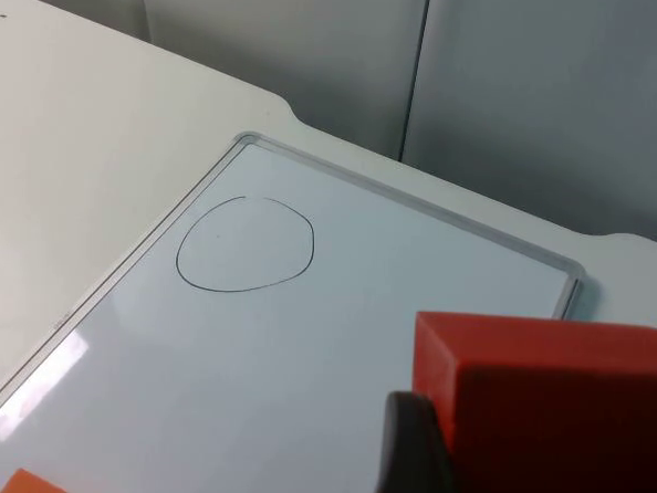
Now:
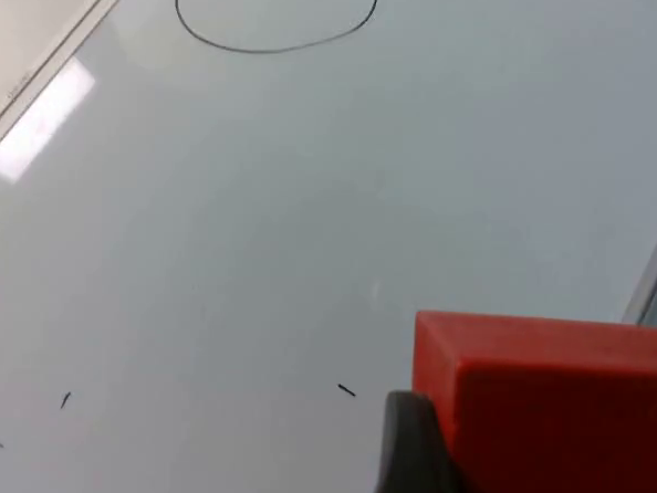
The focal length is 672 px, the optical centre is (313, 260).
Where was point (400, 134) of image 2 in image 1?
[329, 343]
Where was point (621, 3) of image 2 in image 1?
[474, 256]
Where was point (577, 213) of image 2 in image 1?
hidden
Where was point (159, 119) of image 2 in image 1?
[159, 340]
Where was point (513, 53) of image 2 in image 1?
[404, 289]
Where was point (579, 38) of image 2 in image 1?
[447, 279]
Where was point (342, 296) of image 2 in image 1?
[290, 458]
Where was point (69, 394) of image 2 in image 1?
out of view
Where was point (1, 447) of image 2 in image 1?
out of view
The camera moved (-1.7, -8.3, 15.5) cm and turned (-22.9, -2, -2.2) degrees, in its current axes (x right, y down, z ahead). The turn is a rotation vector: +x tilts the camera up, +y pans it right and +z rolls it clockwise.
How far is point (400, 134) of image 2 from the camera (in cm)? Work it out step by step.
Same point in image 1: (329, 343)
Lens distortion: small
With the camera's turn undone = (329, 343) rotated by (22.9, 2, 2.2) degrees = (356, 70)
Disparity in y = 70 - 134 = -64 px
Pixels from centre = 70 - 260 = -190 px
Depth = (focal length × move down - pixels from centre × move ahead) / disparity = (672 × (-8.3) - (-190) × 15.5) / (-64) = (-5577.6 - (-2945)) / (-64) = -2632.6 / (-64) = 41.1 cm
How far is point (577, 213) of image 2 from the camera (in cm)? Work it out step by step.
Same point in image 1: hidden, so can't triangulate
Depth ≈ 40.3 cm
